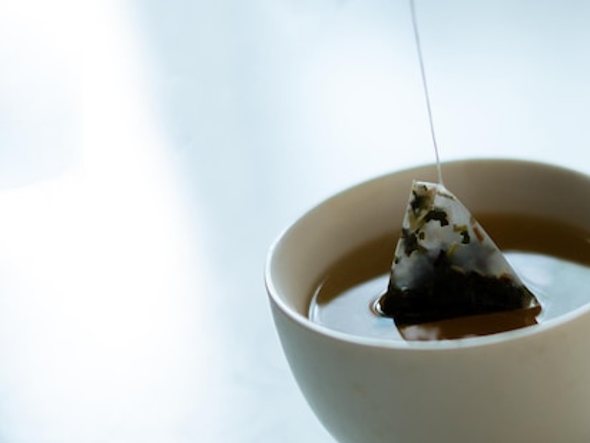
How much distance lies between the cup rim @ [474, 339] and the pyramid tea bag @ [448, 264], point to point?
Around 4.4 cm
